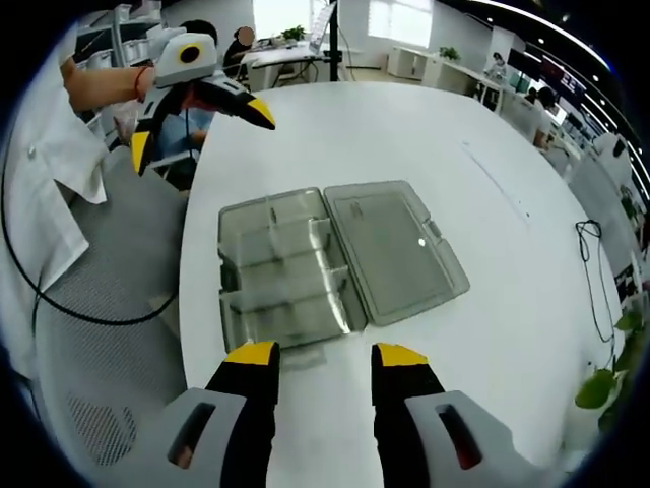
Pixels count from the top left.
depth of the spot at <351, 421> ... 146 mm
the spot at <171, 233> farther than the spot at <186, 373> by ... 82 mm
farther from camera (the spot at <376, 200> vs the spot at <173, 128>) ... the spot at <173, 128>
farther from viewpoint the spot at <217, 182> vs the spot at <267, 207> ... the spot at <217, 182>
spatial distance the spot at <267, 207> to the spot at <376, 200> ... 126 mm
